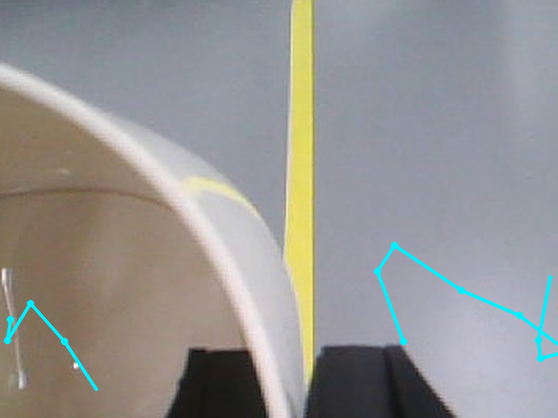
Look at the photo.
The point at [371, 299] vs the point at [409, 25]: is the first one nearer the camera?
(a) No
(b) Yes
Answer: (b)
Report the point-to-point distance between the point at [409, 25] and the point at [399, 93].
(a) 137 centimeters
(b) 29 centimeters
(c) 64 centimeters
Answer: (b)
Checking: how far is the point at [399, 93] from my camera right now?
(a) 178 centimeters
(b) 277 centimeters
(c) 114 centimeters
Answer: (a)
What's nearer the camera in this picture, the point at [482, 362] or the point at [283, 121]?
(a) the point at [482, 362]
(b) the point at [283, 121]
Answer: (a)
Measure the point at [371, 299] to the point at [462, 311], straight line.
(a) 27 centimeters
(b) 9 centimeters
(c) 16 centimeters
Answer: (c)
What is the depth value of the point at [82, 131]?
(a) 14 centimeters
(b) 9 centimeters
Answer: (a)
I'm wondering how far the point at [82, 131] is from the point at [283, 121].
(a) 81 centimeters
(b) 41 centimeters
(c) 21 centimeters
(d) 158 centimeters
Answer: (d)
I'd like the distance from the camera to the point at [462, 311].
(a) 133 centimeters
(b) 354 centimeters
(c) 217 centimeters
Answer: (a)
